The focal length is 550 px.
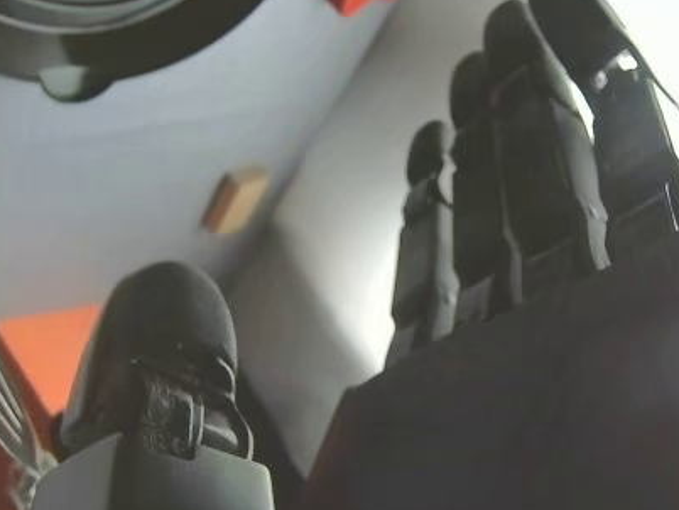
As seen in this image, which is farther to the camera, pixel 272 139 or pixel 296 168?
pixel 296 168

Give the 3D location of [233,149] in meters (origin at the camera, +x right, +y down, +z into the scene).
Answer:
(-0.065, -0.067, 0.362)

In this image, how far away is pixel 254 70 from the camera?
12.16 inches

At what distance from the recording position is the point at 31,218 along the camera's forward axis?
30.9cm

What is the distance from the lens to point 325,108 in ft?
1.26

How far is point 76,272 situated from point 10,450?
108 millimetres

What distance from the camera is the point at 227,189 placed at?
15.39 inches

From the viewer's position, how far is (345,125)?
39.4 centimetres

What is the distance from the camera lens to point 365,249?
43.2 cm

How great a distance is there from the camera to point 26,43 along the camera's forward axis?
0.686 feet

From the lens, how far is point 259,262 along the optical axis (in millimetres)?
504

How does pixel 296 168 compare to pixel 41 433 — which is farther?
pixel 296 168

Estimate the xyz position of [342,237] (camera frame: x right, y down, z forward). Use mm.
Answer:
(2, -14, 440)

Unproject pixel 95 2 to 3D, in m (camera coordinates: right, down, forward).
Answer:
(-0.090, -0.095, 0.220)

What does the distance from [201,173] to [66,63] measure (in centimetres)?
14.5

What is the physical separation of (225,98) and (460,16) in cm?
14.6

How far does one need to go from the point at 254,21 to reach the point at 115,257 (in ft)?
0.61

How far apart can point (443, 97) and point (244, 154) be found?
13.6 centimetres

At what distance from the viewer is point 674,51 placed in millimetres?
263

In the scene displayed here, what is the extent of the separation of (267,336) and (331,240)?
13.8 centimetres
